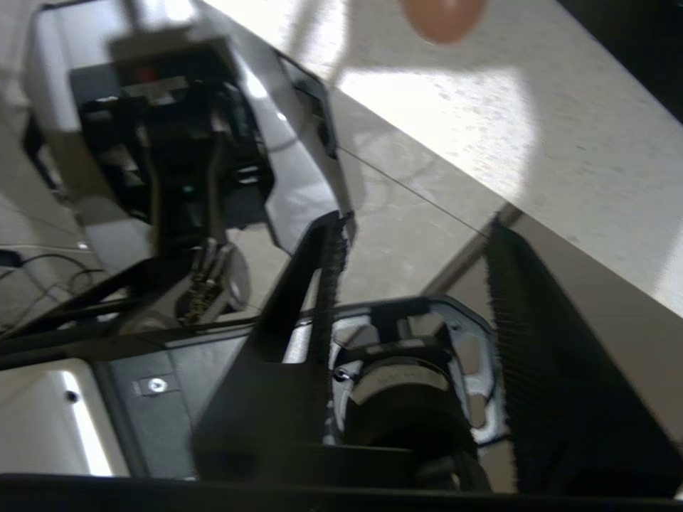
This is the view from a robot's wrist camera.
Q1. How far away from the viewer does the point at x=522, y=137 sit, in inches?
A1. 11.3 in.

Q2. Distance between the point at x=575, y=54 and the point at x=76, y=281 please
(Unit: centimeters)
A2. 140.2 cm.

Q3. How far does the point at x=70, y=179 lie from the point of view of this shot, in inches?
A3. 34.3 in.

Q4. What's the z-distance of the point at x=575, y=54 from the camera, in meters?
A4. 0.256 m.

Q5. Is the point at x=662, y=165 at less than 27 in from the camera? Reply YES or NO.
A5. YES.

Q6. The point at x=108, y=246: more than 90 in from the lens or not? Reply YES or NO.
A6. NO.

